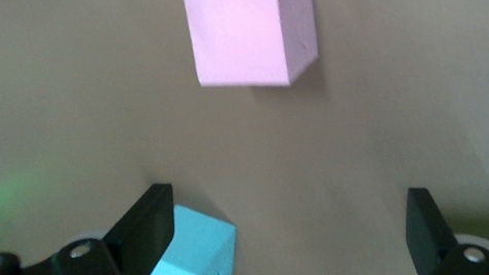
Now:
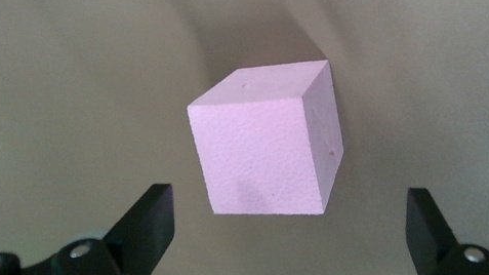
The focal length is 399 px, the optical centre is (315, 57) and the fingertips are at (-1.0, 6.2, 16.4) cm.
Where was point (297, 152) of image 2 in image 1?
[269, 27]
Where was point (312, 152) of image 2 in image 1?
[281, 28]
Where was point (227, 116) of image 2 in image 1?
out of view
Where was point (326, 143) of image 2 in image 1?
[299, 35]
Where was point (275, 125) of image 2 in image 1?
[252, 3]
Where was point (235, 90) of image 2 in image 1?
out of view
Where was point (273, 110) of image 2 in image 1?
out of view
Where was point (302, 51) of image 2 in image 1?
out of view
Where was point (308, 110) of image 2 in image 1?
out of view
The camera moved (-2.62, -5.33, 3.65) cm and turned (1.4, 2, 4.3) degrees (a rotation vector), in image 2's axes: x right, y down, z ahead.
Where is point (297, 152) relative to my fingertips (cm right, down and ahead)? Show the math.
Same point in image 1: (269, 27)
Lens distortion: small
With the camera's turn undone = (269, 27) rotated by (-1.4, -2, -4.3) degrees = (253, 41)
Disparity in y = 41 − 152 = -111 px
Pixels from centre = 41 − 57 = -16 px
Depth = (focal length × move down − pixels from centre × move ahead) / disparity = (399 × (-5.33) − (-16) × 3.65) / (-111) = (-2126.67 − (-58.4)) / (-111) = -2068.27 / (-111) = 18.6 cm
Right of the camera = (x − centre x) × depth / focal length = (297 − 315) × 18.6 / 399 = -0.8 cm
Down from the camera = (y − centre y) × depth / focal length = (152 − 57) × 18.6 / 399 = 4.4 cm
From the fingertips = (right, down, depth) − fingertips = (-0.8, 4.4, 18.6) − (-1.0, 6.2, 16.4) = (0.2, -1.8, 2.2) cm
If I closed now, would that point be between the fingertips? no
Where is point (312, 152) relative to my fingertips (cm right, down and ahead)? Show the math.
Same point in image 1: (281, 28)
Lens distortion: small
With the camera's turn undone = (281, 28) rotated by (-1.4, -2, -4.3) degrees = (265, 41)
Disparity in y = 41 − 152 = -111 px
Pixels from centre = 41 − 57 = -16 px
Depth = (focal length × move down − pixels from centre × move ahead) / disparity = (399 × (-5.33) − (-16) × 3.65) / (-111) = (-2126.67 − (-58.4)) / (-111) = -2068.27 / (-111) = 18.6 cm
Right of the camera = (x − centre x) × depth / focal length = (312 − 315) × 18.6 / 399 = -0.1 cm
Down from the camera = (y − centre y) × depth / focal length = (152 − 57) × 18.6 / 399 = 4.4 cm
From the fingertips = (right, down, depth) − fingertips = (-0.1, 4.4, 18.6) − (-1.0, 6.2, 16.4) = (0.9, -1.8, 2.2) cm
If I closed now, would that point be between the fingertips? no
